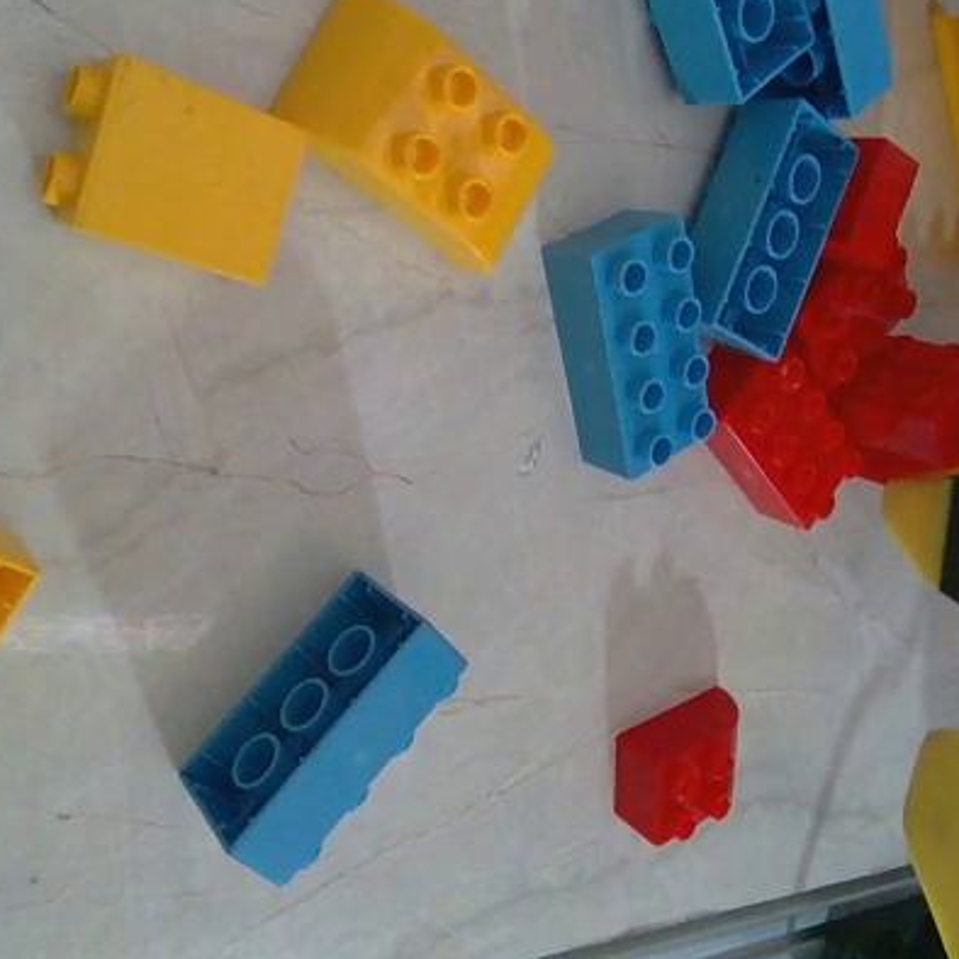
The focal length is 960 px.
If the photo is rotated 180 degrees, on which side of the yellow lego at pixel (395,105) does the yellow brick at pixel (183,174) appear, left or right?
Right.

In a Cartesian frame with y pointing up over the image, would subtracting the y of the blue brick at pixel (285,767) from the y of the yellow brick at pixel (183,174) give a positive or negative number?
Positive.

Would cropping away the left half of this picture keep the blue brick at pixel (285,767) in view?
No.

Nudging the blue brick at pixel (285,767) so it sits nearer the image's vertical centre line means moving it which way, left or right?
Right.

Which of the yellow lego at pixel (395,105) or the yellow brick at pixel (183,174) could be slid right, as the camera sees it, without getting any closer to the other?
The yellow lego.

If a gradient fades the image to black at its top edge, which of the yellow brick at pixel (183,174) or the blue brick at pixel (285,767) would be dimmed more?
The yellow brick.

